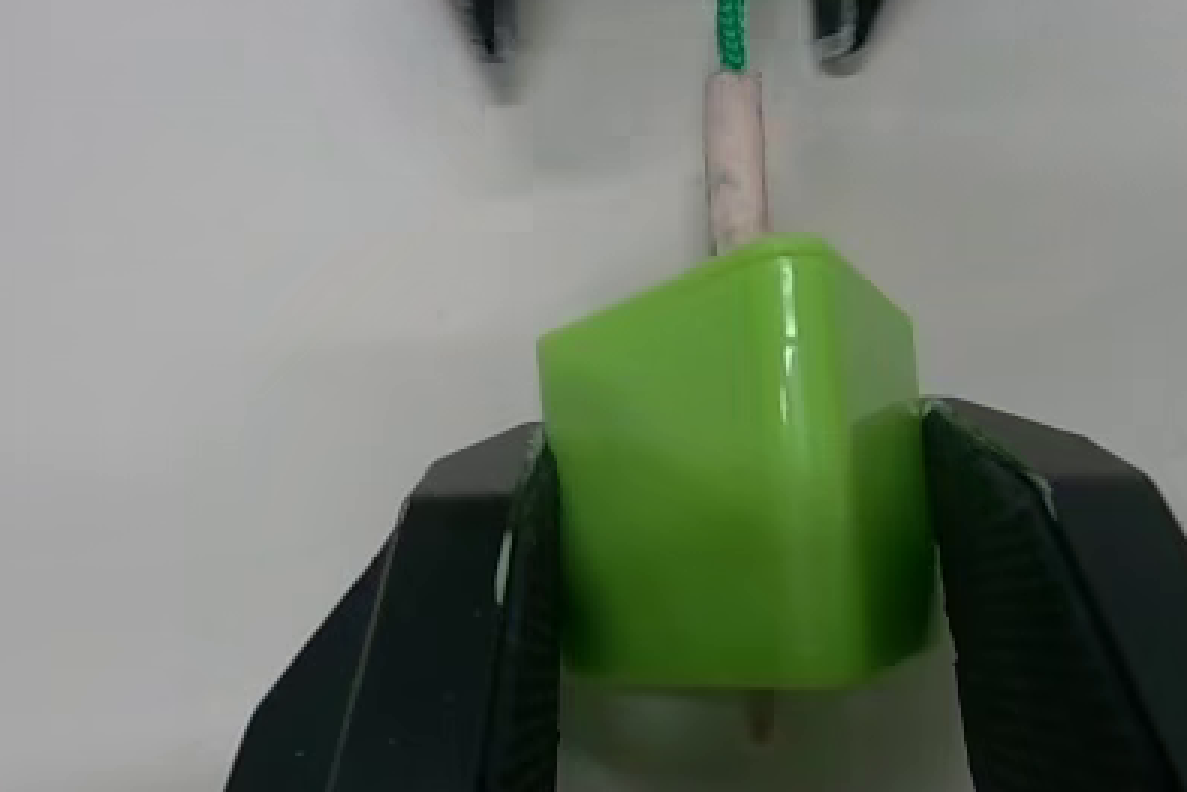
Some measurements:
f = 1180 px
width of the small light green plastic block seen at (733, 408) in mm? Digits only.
28
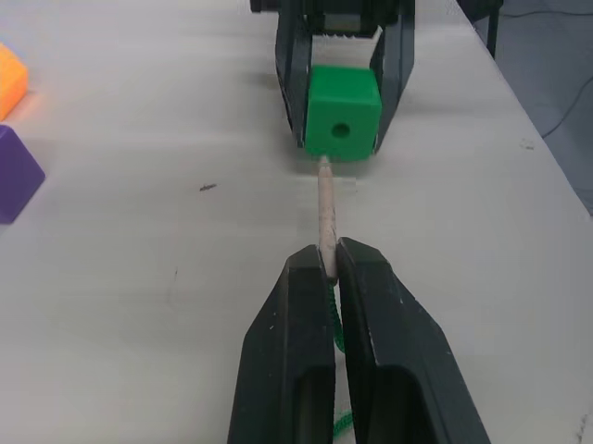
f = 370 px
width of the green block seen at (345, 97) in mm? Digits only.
27
